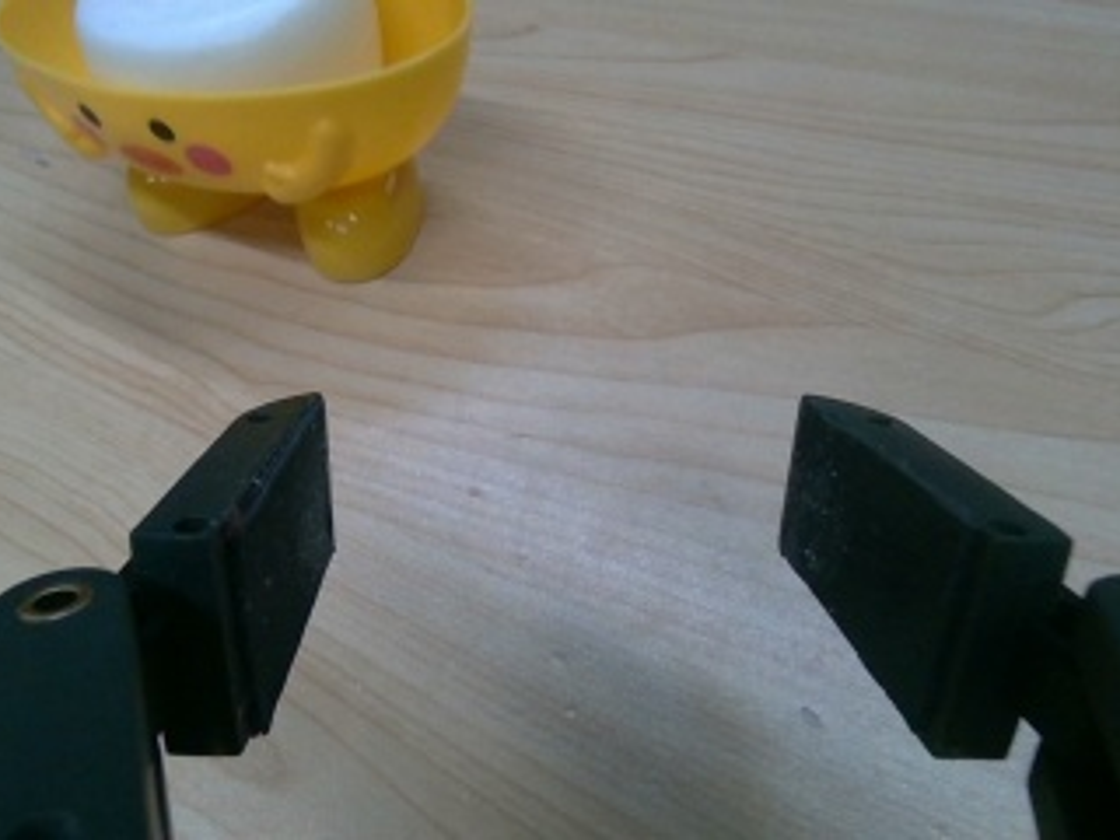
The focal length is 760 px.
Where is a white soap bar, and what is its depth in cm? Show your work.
Location: (166, 43)
Endpoints: (82, 45), (379, 45)
Size in pixels = 379 - 82 = 297 px
Real size: about 6.3 cm
Distance = focal length * real size / size in pixels = 760 * 6.3 / 297 = 16.1 cm
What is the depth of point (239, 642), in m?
0.07
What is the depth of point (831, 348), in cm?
16.4
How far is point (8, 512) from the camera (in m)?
0.17
